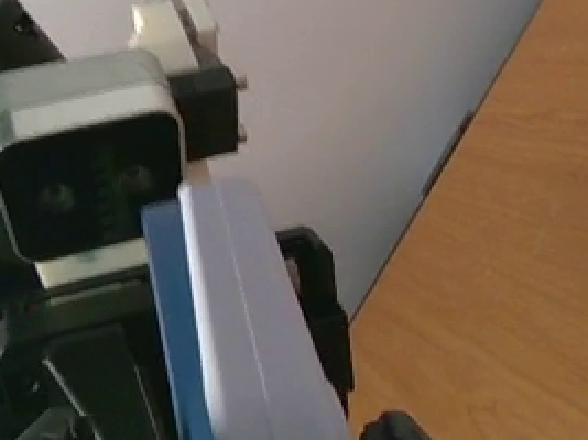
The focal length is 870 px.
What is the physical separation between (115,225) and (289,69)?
571mm

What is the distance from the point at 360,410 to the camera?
2.150ft

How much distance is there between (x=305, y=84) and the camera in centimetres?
76.2

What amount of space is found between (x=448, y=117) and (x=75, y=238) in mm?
639

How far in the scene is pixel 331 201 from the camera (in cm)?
79.2

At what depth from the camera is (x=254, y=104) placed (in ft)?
2.475

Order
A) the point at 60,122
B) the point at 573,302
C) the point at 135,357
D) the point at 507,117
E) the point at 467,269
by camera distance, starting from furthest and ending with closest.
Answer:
the point at 507,117, the point at 467,269, the point at 573,302, the point at 135,357, the point at 60,122

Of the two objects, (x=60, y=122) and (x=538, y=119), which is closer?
(x=60, y=122)

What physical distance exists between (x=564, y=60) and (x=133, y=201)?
1.695 feet

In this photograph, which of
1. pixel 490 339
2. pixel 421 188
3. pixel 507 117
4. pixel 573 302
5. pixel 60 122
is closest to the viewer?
pixel 60 122

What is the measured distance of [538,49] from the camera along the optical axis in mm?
686

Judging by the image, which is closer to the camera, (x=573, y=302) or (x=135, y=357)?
(x=135, y=357)

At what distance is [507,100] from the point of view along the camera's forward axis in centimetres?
68.8

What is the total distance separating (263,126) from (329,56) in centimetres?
8.6

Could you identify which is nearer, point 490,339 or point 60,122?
point 60,122

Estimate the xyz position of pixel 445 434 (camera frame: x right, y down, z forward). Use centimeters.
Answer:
(9.3, 13.2, 55.6)

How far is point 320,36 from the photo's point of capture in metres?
0.757

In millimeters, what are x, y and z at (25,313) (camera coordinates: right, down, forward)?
(-67, 23, 213)

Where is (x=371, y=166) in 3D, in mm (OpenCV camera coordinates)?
(69, -50, 794)

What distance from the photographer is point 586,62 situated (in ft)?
2.034

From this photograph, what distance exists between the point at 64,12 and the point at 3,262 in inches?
17.69

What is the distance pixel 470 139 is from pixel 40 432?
654 millimetres

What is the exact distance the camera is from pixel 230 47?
73.8cm
